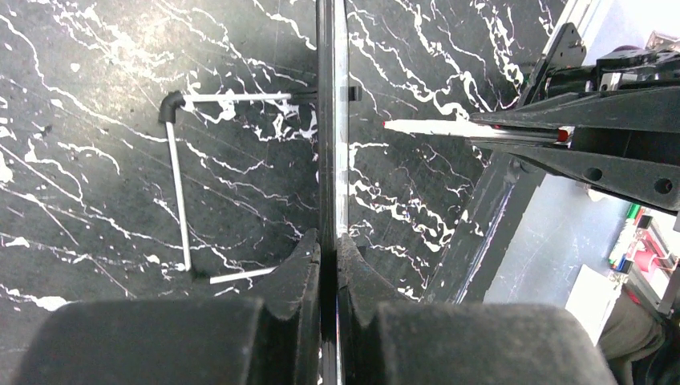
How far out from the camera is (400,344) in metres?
0.030

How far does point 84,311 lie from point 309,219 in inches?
12.03

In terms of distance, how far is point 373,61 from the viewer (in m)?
0.344

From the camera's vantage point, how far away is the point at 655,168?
17.2 centimetres

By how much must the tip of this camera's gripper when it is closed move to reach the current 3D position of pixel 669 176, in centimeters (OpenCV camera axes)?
(16.6, -2.7, 1.7)

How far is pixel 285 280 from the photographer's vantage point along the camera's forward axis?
88mm

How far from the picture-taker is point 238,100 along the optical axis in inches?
11.23

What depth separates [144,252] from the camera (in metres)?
0.269

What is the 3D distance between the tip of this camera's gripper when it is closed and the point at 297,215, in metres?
0.184

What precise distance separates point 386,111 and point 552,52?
0.307 m

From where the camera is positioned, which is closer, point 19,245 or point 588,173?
point 588,173

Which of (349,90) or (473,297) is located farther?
(473,297)

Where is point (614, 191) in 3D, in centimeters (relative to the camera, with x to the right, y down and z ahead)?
(15.8, -0.3, 19.2)

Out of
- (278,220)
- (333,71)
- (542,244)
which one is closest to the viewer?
(333,71)

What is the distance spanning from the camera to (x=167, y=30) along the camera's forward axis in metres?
0.252

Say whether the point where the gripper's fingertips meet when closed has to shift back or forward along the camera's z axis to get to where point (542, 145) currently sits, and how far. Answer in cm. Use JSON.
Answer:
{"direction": "forward", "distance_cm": 7.5}

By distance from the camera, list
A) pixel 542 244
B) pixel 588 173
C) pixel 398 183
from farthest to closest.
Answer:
pixel 542 244
pixel 398 183
pixel 588 173

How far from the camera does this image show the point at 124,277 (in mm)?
265

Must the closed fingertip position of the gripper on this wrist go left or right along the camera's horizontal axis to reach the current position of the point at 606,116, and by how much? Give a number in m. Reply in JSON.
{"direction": "right", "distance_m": 0.153}

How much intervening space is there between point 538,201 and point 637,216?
37.1 cm

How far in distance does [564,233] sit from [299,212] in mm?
511

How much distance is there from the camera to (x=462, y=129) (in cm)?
24.1

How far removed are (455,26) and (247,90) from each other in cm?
25.8

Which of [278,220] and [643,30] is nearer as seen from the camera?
[278,220]

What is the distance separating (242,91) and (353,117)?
0.110 metres

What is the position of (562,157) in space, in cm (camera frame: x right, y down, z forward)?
(13.9, -2.3, 20.9)

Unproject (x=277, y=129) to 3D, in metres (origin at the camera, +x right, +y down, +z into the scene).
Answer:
(-0.050, -0.059, 0.306)
